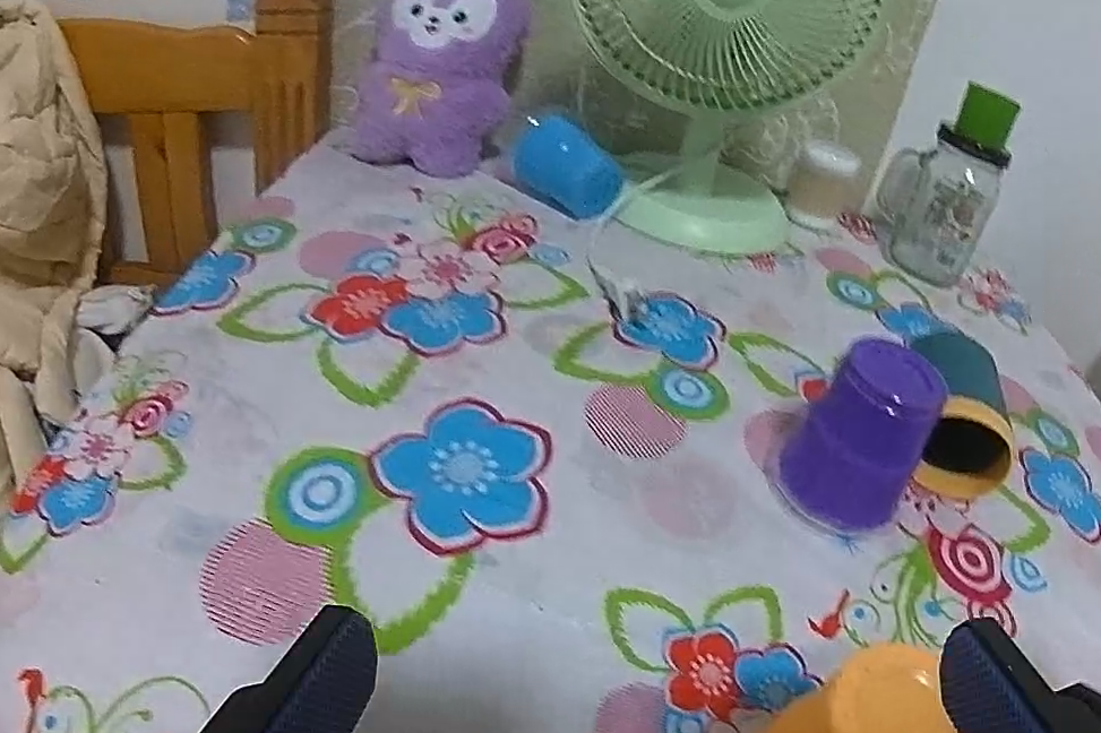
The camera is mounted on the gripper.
Prompt: Applying a synthetic depth-of-field filter focused right near the lens, which would lose more detail, the blue cup at 560,163 or the purple cup at 849,459?
Response: The blue cup.

Prompt: If you slide a sheet of paper down over the printed photo from its top edge, which of the blue cup at 560,163 or the purple cup at 849,459 gets hidden first?
Response: The blue cup.

Prompt: If this photo were flipped upside down, would the purple cup at 849,459 appear above the blue cup at 560,163?
Response: Yes.

Prompt: Suppose a caption reads 'the blue cup at 560,163 appears on the right side of the purple cup at 849,459'. Is the caption correct?
Response: No.

